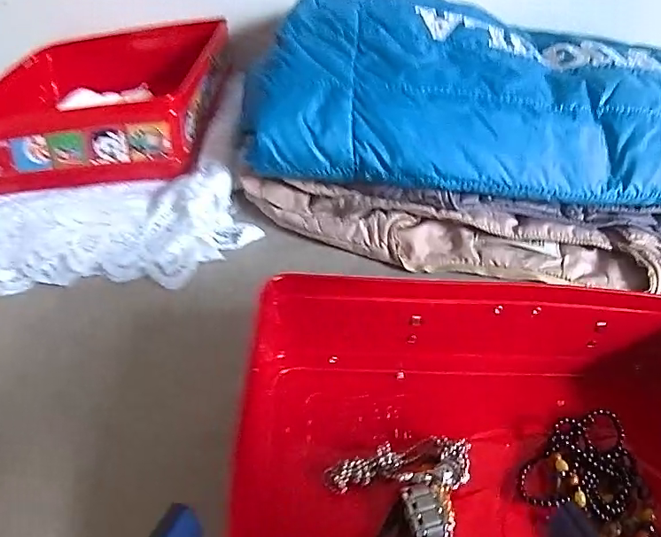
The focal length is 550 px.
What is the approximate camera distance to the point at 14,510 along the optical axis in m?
0.217

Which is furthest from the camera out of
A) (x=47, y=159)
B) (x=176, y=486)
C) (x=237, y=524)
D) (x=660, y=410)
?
(x=47, y=159)

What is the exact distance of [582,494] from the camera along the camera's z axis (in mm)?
220

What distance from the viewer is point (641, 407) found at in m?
0.272

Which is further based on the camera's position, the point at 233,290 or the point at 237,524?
the point at 233,290

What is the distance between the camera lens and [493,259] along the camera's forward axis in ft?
1.149

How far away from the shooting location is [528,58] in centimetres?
39.1

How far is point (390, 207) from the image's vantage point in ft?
1.197

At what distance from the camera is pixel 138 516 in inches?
8.69

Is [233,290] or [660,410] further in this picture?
[233,290]

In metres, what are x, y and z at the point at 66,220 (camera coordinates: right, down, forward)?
(-0.186, -0.041, 0.353)

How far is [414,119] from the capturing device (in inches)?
13.47

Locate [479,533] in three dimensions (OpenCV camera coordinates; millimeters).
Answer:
(67, 118, 218)

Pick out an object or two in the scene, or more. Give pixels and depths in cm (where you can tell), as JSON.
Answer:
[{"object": "silver chain", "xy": [393, 465]}, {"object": "shallow red tray", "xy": [461, 333], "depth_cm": 27.1}, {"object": "white lace cloth", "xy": [62, 235]}, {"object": "small red picture tin", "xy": [89, 103]}, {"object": "blue quilted jacket", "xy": [506, 103], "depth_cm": 34.6}]

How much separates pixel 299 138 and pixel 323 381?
15.7 cm

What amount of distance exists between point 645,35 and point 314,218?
49.0 centimetres

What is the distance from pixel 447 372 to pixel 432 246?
0.104 m

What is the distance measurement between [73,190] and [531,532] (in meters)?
0.377
